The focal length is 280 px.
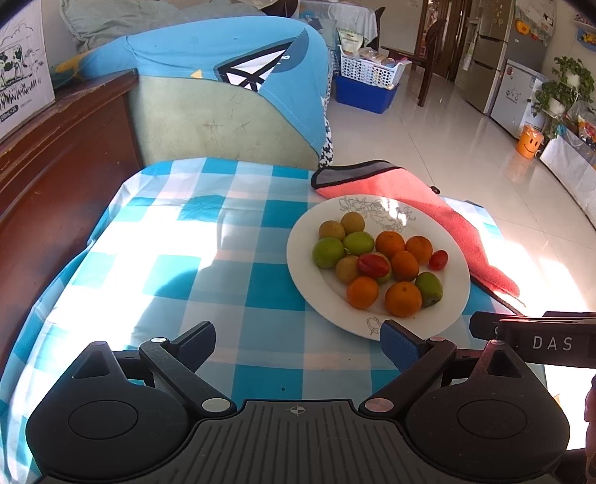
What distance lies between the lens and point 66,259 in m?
0.26

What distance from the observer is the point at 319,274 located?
273mm

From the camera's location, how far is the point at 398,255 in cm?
26.4

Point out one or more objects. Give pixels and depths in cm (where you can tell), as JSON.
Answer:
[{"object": "blue-and-white checked tablecloth", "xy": [209, 261], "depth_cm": 28.9}, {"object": "pink cloth", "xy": [440, 201], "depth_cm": 34.6}, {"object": "white plate", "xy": [378, 324]}, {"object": "fruits", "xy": [376, 261], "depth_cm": 24.2}]

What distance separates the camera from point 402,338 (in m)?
0.11

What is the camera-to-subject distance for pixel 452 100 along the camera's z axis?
2320 mm

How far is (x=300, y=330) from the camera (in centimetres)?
24.1

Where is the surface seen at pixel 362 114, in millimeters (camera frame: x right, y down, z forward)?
(389, -875, 1521)

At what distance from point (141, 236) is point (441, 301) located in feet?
1.16

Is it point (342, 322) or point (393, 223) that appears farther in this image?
point (393, 223)

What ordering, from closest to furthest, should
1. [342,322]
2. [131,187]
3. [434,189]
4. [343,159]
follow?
1. [342,322]
2. [131,187]
3. [434,189]
4. [343,159]

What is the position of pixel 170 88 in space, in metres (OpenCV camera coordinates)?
(-0.196, -0.257, 0.334)

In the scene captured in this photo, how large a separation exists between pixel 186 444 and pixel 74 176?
36.3cm

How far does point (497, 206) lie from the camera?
1016mm

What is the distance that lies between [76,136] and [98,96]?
0.06m

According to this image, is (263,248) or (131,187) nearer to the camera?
(263,248)

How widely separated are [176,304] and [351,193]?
10.45 inches

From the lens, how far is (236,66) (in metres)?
0.31
